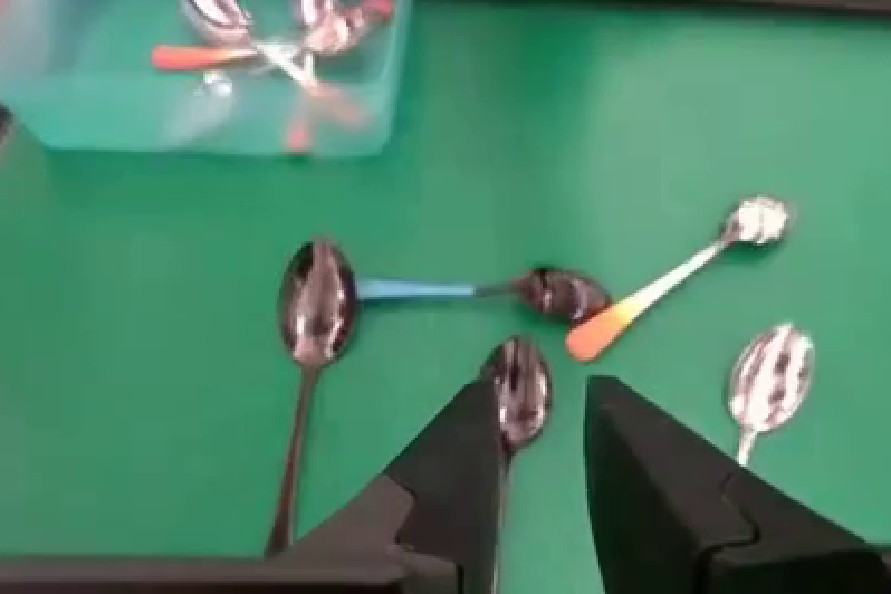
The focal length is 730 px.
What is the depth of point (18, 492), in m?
0.35
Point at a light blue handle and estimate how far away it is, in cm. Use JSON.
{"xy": [376, 289], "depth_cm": 40.6}
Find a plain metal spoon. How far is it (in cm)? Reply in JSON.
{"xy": [773, 371], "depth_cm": 35.9}
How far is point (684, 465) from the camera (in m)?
0.08
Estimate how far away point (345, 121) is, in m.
0.45
